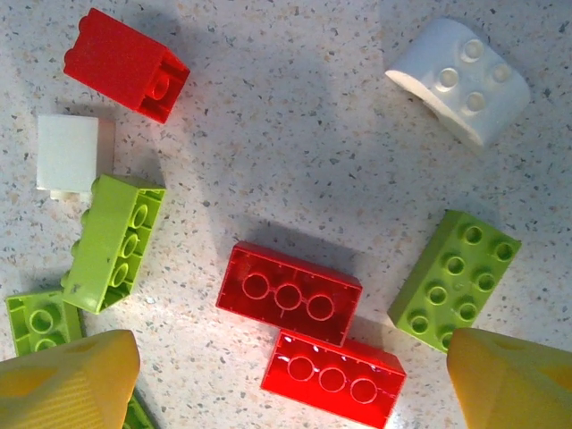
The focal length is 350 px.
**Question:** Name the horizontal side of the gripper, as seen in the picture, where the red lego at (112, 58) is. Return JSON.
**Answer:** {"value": "left"}

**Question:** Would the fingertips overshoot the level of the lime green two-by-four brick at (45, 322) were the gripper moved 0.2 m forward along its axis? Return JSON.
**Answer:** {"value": true}

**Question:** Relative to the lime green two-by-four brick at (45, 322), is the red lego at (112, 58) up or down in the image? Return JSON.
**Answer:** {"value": "up"}

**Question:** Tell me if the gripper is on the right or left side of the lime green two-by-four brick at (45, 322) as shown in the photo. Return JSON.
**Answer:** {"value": "right"}

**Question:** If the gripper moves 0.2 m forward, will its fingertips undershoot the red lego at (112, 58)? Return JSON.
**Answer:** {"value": false}

